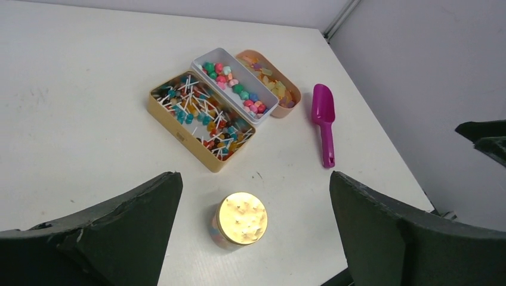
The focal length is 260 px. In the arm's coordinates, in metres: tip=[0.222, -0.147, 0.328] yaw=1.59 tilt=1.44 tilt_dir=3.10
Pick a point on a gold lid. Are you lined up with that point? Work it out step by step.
Gold lid: at (241, 217)
Going straight down, the gripper lands at: (174, 254)
Offset right in the image ≈ 0.084 m
Offset up in the image ≈ 0.050 m
Image right, in the arm's axes = (cos(yaw), sin(yaw)) = (cos(1.59), sin(1.59)) = (-0.019, 1.000)
Image up, in the arm's axes = (-sin(yaw), cos(yaw)) = (-1.000, -0.019)
Move = offset right · image right + offset up · image up = 0.084 · (-0.019, 1.000) + 0.050 · (-1.000, -0.019) = (-0.052, 0.083) m
New position = tip + move = (0.222, -0.147) + (-0.052, 0.083) = (0.170, -0.064) m
Length of the move = √((-0.052)² + 0.083²) = 0.098 m
Lined up (within 0.02 m)? 0.098 ≥ 0.02, so no
